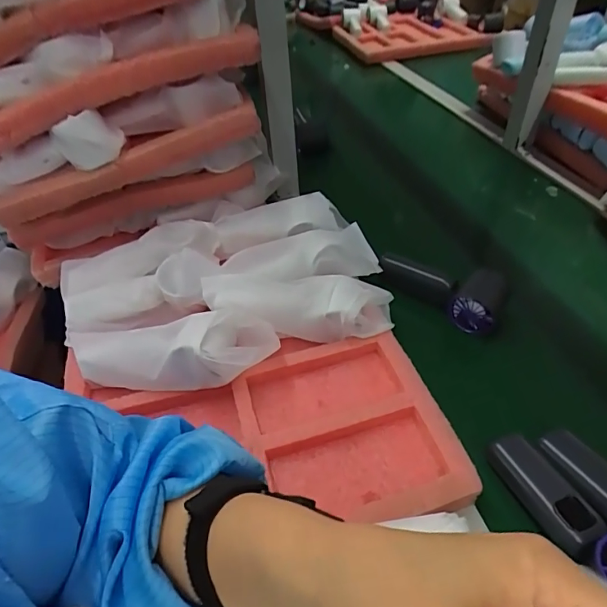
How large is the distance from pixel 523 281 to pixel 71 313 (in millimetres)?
526

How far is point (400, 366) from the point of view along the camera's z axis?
44.2cm

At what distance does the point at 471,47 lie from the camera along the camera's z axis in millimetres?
1353

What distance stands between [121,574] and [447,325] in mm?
438

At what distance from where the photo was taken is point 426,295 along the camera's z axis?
1.765 feet

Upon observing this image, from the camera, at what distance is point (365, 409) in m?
0.410

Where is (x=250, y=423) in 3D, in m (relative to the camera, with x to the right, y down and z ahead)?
(-0.049, 0.111, 0.411)

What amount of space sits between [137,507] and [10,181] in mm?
434

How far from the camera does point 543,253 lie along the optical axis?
0.579 meters

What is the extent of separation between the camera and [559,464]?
0.368m

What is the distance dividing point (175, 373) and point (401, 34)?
4.593ft

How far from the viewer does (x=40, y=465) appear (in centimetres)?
21.7

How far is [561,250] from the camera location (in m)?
0.597

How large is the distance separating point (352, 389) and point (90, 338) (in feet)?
0.884

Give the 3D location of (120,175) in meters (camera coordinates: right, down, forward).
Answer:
(-0.211, -0.147, 0.511)

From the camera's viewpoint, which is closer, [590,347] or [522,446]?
[522,446]

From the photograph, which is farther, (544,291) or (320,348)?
(544,291)

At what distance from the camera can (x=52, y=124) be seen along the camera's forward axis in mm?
456

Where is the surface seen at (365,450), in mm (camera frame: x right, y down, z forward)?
(55, 131, 394)

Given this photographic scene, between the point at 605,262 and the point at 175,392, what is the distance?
57.8 cm

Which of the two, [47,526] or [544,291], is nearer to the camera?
[47,526]

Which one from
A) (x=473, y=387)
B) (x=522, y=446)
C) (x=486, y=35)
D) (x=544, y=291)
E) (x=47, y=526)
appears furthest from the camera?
(x=486, y=35)

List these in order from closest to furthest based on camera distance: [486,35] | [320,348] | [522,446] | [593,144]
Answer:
[522,446], [320,348], [593,144], [486,35]
